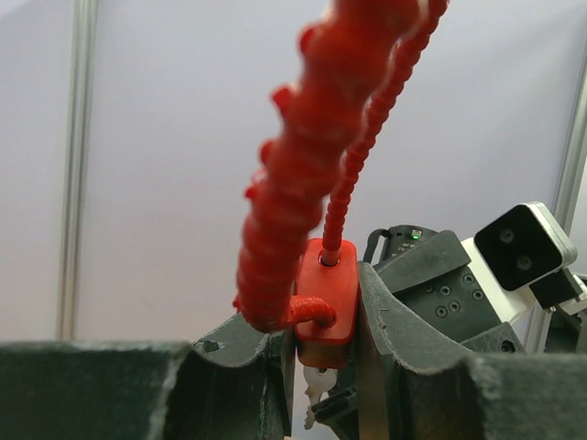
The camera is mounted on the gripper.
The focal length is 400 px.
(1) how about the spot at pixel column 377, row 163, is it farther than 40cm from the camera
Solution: yes
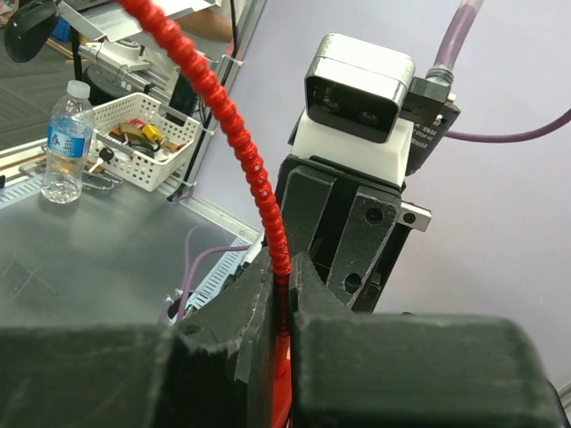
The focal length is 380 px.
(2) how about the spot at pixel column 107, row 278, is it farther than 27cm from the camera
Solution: yes
